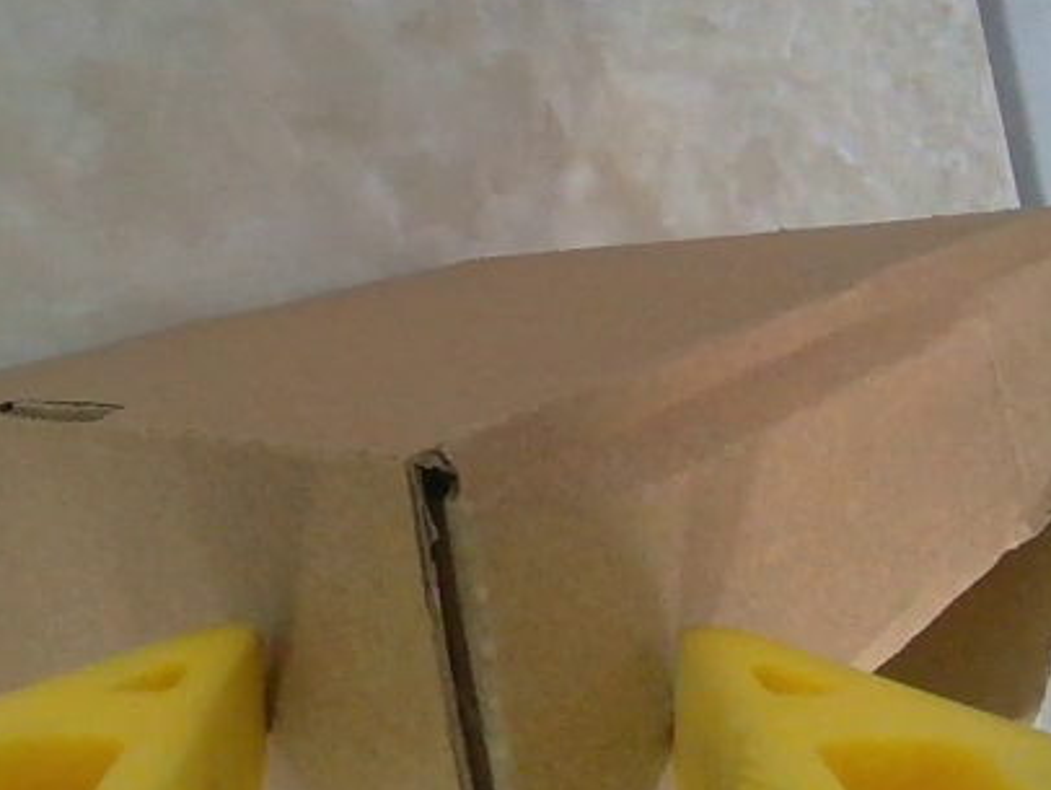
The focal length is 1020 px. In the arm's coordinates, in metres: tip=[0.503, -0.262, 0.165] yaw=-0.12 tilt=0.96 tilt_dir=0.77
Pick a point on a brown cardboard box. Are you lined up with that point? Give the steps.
Brown cardboard box: pixel (472, 480)
Spot straight below the gripper: (467, 678)
Gap right in the picture: about -0.013 m
Gap up in the picture: about 0.017 m
Picture right, in the arm's axes = (cos(yaw), sin(yaw)) = (cos(-0.12), sin(-0.12)) = (0.993, -0.120)
Picture up, in the arm's axes = (-sin(yaw), cos(yaw)) = (0.120, 0.993)
Move = gap right * picture right + gap up * picture up = -0.013 * (0.993, -0.120) + 0.017 * (0.120, 0.993) = (-0.011, 0.018) m
Target = tip + move = (0.503, -0.262) + (-0.011, 0.018) = (0.492, -0.244) m
Distance to move = sqrt((-0.011)^2 + 0.018^2) = 0.021 m
Lined up (within 0.02 m)? 0.021 >= 0.02, so no
